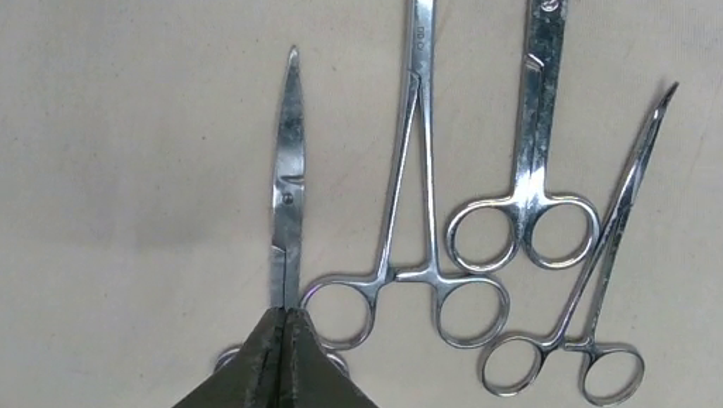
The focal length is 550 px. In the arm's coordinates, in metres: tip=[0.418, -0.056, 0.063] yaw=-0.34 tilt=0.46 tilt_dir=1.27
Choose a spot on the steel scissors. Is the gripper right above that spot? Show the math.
Steel scissors: pixel (527, 204)
Spot straight below the gripper: (296, 245)
Error right in the picture ≈ 0.078 m
Error up in the picture ≈ 0.016 m
Picture right, in the arm's axes = (cos(yaw), sin(yaw)) = (cos(-0.34), sin(-0.34)) = (0.943, -0.333)
Picture up, in the arm's axes = (-sin(yaw), cos(yaw)) = (0.333, 0.943)
Move = error right × picture right + error up × picture up = 0.078 × (0.943, -0.333) + 0.016 × (0.333, 0.943) = (0.079, -0.011) m
New position = tip + move = (0.418, -0.056) + (0.079, -0.011) = (0.497, -0.067) m
Length of the move = √(0.079² + (-0.011)²) = 0.080 m
Lined up (within 0.02 m)? 0.080 ≥ 0.02, so no
